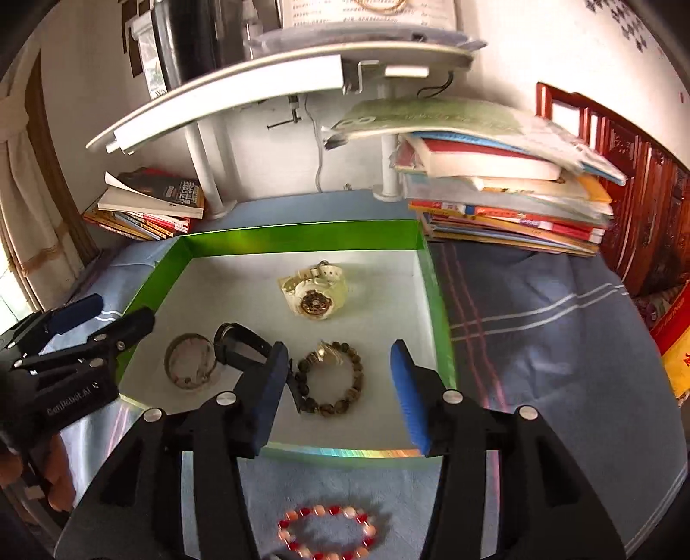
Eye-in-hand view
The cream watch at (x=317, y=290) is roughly 5.8 centimetres across.
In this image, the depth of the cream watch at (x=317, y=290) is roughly 23.7 centimetres.
